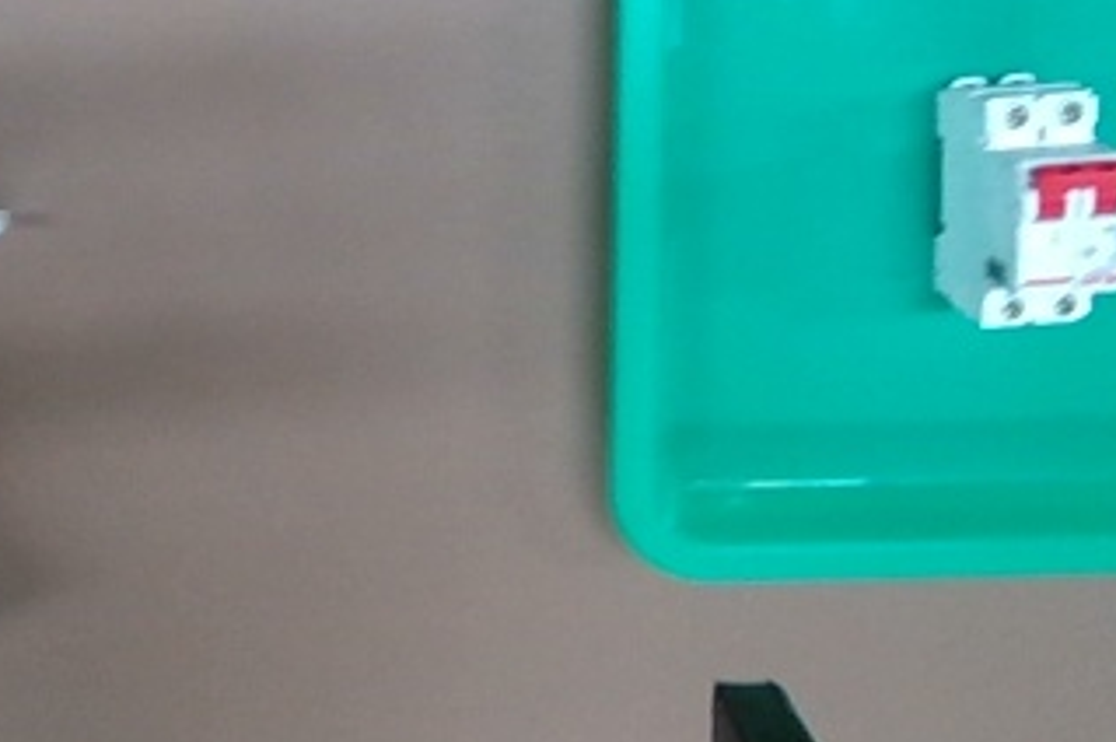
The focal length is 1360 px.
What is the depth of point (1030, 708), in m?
0.525
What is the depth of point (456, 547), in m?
0.508
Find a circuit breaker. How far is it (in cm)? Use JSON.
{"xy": [1037, 197], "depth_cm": 41.1}
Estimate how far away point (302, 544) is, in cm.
50.7
